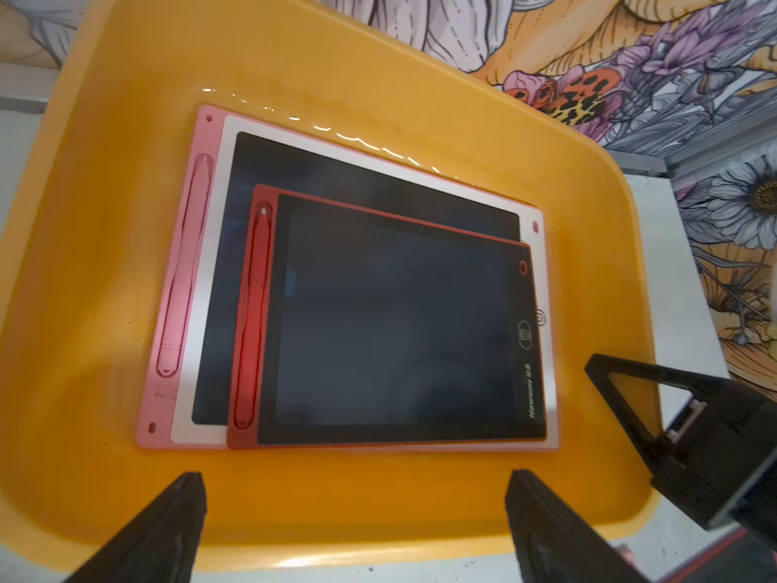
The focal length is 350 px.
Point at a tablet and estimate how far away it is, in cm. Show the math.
Position in the image: (386, 343)
Edge pixels: (381, 212), (387, 443)
Apparent size = sqrt((387 - 381)^2 + (443 - 212)^2) = 231 px
Actual size: about 14.4 cm
Depth = focal length * actual size / apparent size = 350 * 14.4 / 231 = 21.8 cm
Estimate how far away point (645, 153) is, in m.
0.48
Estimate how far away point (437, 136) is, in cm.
24.7
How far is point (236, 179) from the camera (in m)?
0.21
